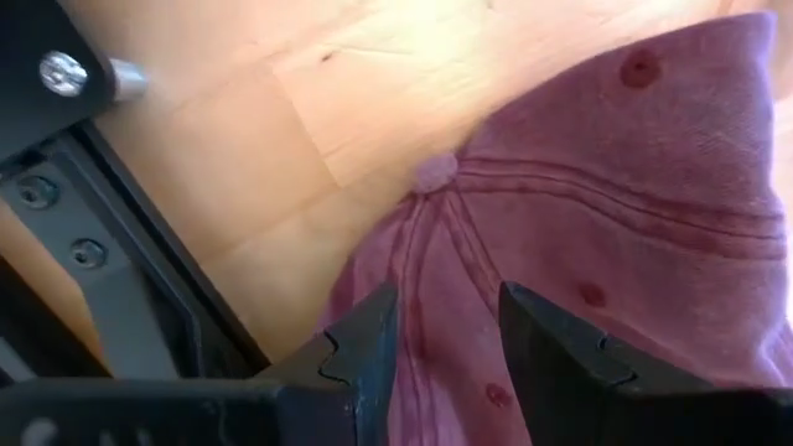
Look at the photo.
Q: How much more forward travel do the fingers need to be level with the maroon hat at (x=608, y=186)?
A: Looks like 2.5 cm.
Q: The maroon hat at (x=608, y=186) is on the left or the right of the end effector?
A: Right, I think.
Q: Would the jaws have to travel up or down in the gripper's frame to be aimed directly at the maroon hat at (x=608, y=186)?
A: It's up in the gripper's frame.
